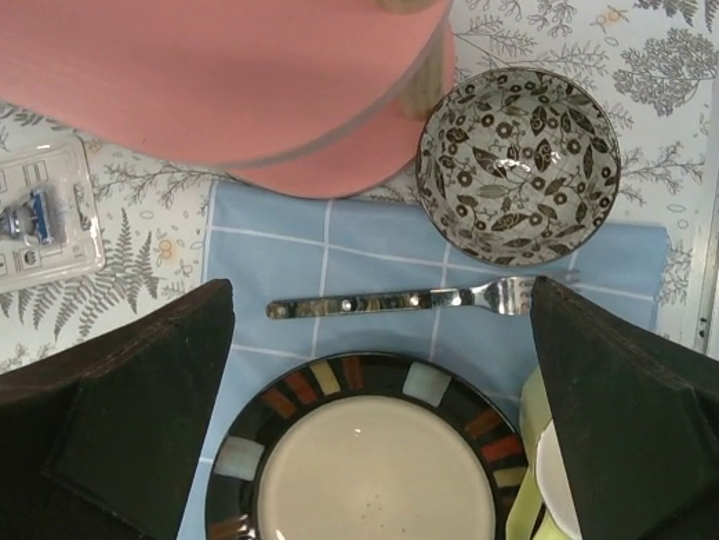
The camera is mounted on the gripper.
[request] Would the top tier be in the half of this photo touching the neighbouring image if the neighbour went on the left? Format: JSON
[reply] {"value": "yes"}
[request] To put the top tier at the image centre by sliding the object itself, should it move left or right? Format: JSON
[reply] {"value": "right"}
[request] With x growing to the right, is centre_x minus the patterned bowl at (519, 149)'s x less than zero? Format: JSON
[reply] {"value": "yes"}
